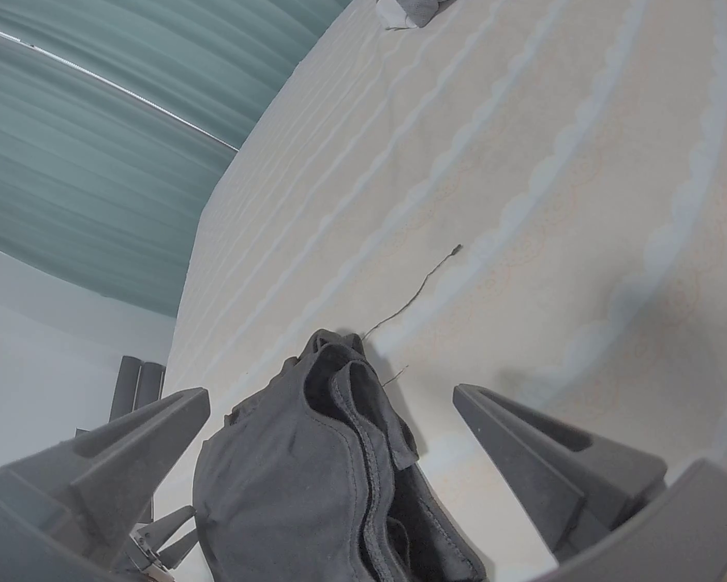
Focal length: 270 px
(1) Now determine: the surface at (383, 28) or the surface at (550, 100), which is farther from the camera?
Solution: The surface at (383, 28).
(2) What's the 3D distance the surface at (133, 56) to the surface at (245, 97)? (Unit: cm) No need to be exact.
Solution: 64 centimetres.
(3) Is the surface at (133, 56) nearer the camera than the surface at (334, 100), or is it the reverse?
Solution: The surface at (334, 100).
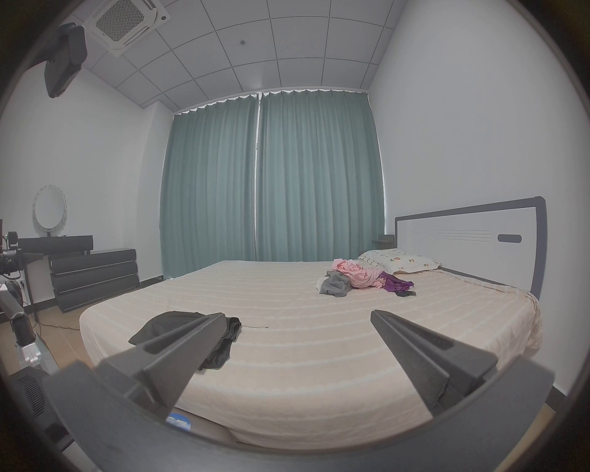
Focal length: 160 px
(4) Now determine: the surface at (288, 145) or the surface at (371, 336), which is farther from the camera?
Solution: The surface at (288, 145).
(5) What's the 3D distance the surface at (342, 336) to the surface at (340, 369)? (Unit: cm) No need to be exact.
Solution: 13 centimetres.
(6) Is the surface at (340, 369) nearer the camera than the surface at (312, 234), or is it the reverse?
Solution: The surface at (340, 369).
